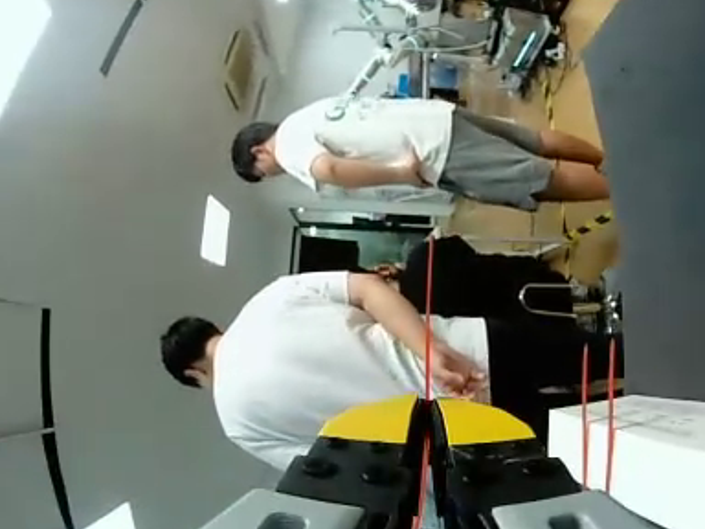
Check whether the distance from the camera to pixel x=485, y=19 is below 5 feet. Write 1 for yes and 0 for no.
Answer: 0
Distance of pixel x=503, y=56 from the lens? [feet] Digits only.
Answer: 6.7
I want to know how far pixel x=149, y=305 is from the camera. [feet] Digits only.
Answer: 8.4
